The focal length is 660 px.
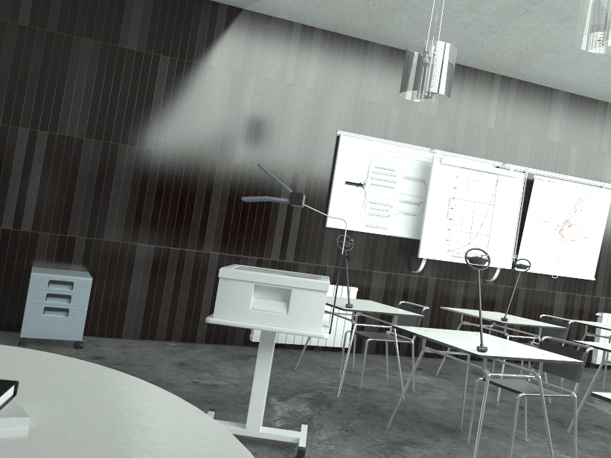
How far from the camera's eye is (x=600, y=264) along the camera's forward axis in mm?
8114

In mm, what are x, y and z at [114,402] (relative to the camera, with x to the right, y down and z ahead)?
(-390, 355, 1352)

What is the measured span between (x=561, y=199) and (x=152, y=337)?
483cm

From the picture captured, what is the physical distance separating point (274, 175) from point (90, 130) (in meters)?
1.78

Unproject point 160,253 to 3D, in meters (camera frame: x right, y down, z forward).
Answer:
(-1.35, 0.23, 6.12)

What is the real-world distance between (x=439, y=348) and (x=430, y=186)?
182 centimetres

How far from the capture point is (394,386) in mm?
5549

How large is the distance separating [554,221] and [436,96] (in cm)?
348

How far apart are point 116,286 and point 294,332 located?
319cm

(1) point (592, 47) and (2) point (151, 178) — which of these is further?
(2) point (151, 178)

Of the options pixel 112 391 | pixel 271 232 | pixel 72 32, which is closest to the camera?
pixel 112 391

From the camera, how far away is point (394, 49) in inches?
276

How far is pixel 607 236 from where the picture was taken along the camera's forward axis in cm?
813

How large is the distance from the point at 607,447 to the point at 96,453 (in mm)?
4292

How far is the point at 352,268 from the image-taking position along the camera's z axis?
6862 mm

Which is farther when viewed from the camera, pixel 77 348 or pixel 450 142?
pixel 450 142

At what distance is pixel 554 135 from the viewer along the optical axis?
7791mm

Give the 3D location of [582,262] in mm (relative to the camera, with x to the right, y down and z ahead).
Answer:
(3291, 402, 7894)

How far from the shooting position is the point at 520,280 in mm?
7679

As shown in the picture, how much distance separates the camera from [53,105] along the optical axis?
574 cm

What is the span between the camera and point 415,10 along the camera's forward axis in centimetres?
637

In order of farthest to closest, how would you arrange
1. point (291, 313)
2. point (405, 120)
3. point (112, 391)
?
point (405, 120) > point (291, 313) > point (112, 391)

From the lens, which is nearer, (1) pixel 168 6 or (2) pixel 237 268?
(2) pixel 237 268
